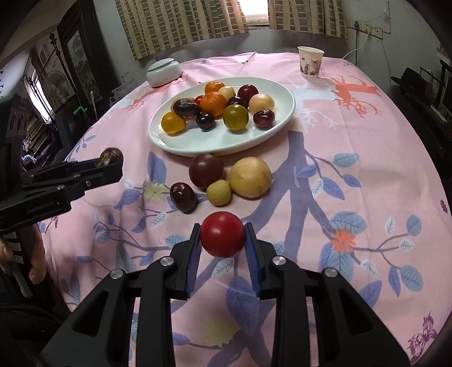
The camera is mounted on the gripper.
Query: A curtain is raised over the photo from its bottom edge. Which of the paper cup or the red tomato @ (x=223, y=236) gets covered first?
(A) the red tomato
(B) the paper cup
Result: A
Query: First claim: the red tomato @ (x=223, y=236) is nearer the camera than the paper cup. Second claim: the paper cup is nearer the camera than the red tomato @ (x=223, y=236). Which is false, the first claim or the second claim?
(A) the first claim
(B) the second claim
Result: B
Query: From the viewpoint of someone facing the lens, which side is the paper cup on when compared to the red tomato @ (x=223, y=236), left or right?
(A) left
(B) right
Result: A
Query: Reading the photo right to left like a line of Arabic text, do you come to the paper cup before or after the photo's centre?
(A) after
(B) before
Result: B
